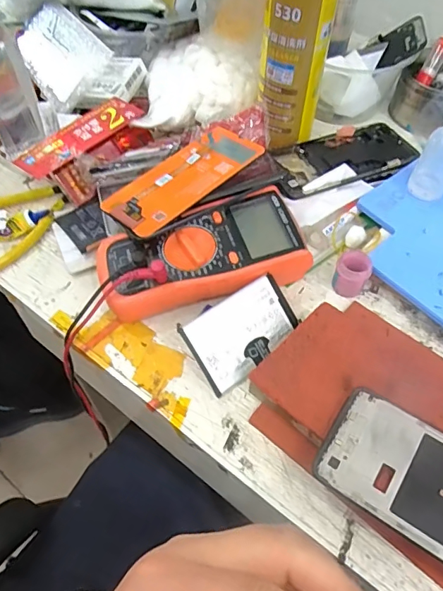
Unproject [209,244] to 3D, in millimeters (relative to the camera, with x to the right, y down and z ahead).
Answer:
(-10, -45, 410)

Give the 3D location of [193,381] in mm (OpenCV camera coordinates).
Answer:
(-23, 71, 384)

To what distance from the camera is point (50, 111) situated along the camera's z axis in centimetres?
51.4

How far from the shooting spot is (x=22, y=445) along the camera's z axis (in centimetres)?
116.5

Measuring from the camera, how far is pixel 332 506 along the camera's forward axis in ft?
1.080

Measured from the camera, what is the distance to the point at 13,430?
113.8 centimetres

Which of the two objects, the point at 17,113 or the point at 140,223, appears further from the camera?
the point at 17,113

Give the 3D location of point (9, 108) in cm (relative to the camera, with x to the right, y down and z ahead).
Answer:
(-23.1, -20.4, 51.3)

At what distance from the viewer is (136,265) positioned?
1.276 ft

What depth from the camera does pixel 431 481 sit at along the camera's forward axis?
0.996 ft

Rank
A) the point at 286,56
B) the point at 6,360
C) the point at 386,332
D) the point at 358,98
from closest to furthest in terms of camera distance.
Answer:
the point at 386,332, the point at 286,56, the point at 358,98, the point at 6,360

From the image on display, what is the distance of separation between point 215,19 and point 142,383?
1.410 ft

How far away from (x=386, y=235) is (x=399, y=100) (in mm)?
226

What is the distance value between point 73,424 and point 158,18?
3.226ft

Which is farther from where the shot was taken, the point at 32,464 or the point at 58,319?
the point at 32,464

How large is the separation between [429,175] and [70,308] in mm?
366

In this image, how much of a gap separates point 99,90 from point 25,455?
0.959 meters

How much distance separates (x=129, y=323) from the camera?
16.41 inches

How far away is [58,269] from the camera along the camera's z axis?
452 millimetres

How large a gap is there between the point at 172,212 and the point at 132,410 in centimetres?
28.5

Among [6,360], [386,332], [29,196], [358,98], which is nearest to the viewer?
[386,332]

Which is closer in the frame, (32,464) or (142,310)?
(142,310)

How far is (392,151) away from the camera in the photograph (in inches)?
20.28
